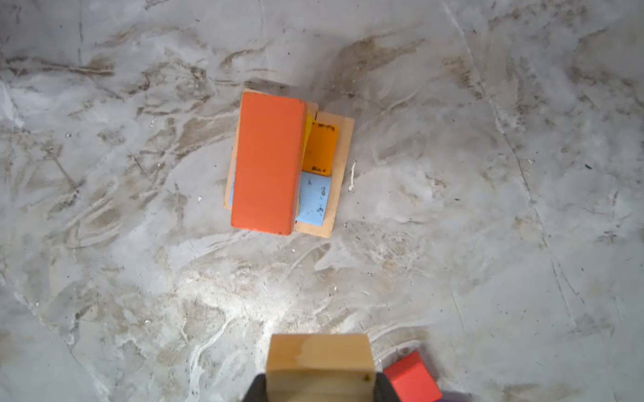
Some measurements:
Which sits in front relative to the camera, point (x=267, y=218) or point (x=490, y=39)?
Point (x=267, y=218)
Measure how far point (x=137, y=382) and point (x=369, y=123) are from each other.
0.259 m
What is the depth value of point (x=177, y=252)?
0.229 m
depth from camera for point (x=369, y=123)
0.214 m
